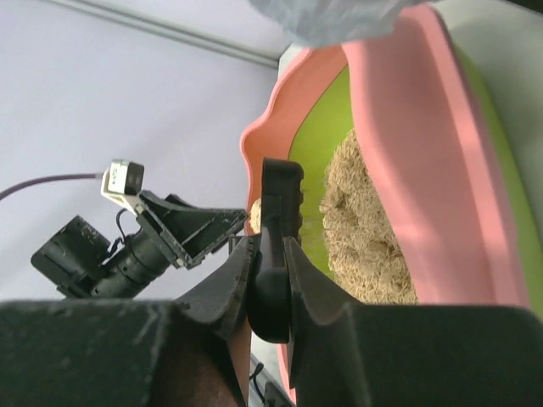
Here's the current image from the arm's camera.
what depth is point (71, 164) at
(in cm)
71
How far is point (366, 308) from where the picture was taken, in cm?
3
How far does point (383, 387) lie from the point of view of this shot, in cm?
3
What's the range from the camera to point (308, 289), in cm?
9
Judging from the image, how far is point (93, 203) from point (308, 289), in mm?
751
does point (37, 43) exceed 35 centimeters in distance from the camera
Yes
